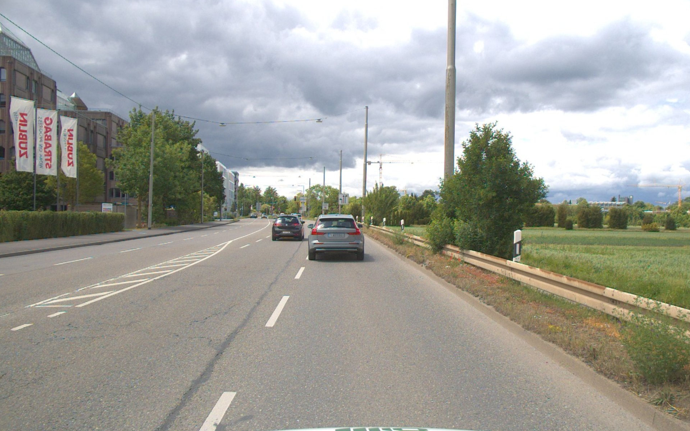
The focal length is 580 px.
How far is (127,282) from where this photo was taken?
12805mm

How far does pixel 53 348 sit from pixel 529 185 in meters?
10.3

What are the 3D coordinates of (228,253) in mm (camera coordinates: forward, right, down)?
(22965, -4560, 1412)

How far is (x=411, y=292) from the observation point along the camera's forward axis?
11.5 m

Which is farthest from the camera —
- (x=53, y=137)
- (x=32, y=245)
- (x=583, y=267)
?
(x=53, y=137)

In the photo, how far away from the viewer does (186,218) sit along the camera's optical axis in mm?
75713

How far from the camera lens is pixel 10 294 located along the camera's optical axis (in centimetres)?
1120

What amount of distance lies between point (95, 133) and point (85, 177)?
31237 millimetres

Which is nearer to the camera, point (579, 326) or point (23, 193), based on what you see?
point (579, 326)

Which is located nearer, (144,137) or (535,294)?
(535,294)

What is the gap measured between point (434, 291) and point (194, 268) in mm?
7460

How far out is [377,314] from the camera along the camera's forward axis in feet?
29.6

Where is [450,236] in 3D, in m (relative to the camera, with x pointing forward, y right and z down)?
(16.75, 3.06, 0.57)

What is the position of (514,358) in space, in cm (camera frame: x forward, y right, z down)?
(631, 184, 148)

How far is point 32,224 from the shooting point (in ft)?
102

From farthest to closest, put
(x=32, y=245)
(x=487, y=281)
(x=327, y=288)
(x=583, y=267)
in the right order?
(x=32, y=245), (x=583, y=267), (x=327, y=288), (x=487, y=281)

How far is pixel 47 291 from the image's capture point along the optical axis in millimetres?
11689

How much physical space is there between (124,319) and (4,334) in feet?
5.09

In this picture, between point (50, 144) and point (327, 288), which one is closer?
point (327, 288)

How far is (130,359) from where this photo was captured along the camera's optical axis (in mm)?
6122

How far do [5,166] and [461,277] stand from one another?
238 ft

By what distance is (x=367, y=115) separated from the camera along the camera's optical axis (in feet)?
171

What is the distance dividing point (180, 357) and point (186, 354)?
111mm
